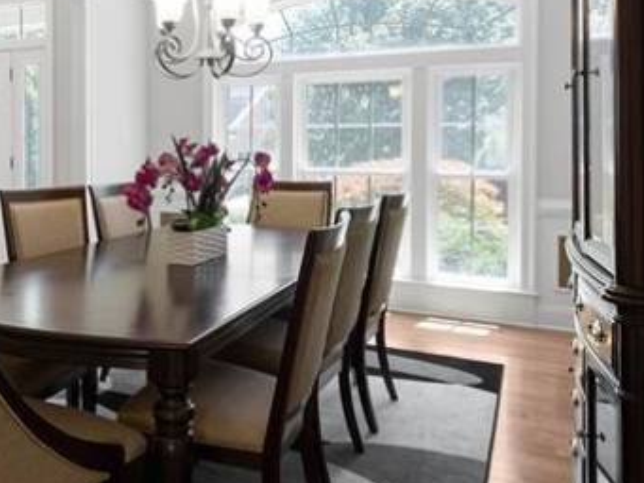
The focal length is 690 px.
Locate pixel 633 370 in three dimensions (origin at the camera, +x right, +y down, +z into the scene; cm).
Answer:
(67, 27, 183)

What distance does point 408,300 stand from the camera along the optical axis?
17.2 ft

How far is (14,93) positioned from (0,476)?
182 inches

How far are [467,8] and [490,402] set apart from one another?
107 inches

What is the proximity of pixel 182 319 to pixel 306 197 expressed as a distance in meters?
2.16

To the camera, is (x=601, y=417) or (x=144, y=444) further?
(x=601, y=417)

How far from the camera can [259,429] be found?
6.35ft

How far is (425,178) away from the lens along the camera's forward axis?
5.13 metres

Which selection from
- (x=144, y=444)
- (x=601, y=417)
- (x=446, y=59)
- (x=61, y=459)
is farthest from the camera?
(x=446, y=59)

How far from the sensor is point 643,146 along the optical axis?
1.75m

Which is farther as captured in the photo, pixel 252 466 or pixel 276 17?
pixel 276 17

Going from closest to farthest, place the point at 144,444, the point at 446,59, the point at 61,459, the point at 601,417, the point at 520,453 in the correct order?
the point at 61,459 < the point at 144,444 < the point at 601,417 < the point at 520,453 < the point at 446,59

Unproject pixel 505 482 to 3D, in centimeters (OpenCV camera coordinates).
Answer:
(60, 83, 283)

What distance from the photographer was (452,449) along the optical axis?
303cm

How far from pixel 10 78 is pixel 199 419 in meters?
4.36

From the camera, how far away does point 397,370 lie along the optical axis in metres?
3.93

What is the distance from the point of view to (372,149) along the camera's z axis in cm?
524

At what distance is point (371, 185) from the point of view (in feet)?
17.4

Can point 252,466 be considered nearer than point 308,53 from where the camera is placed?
Yes

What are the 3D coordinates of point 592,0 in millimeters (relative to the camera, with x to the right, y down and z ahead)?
(755, -706, 2164)

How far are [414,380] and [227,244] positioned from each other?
1.35m

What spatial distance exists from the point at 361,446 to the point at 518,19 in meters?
3.18

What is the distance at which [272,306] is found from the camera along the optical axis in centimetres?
219
